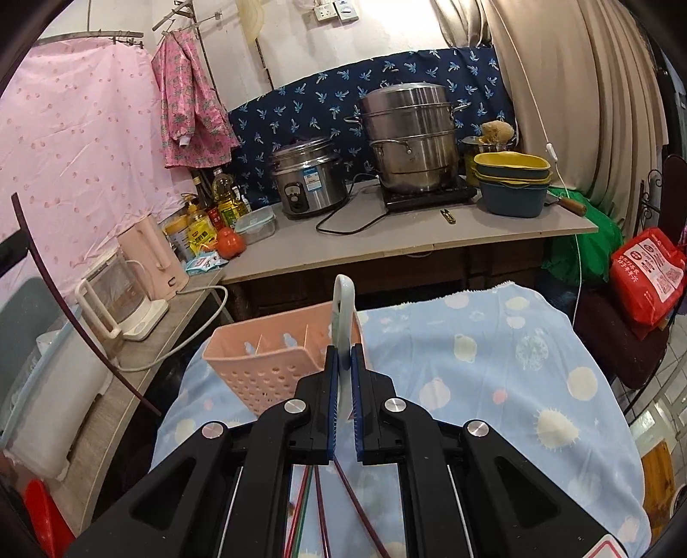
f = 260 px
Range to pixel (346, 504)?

About 22.6 cm

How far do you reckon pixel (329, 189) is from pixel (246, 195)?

About 57.5 cm

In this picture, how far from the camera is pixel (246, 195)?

About 120.7 cm

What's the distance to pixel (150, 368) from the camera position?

About 41.3 cm

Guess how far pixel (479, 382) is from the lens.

About 29.5 cm

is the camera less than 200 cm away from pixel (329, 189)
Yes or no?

Yes

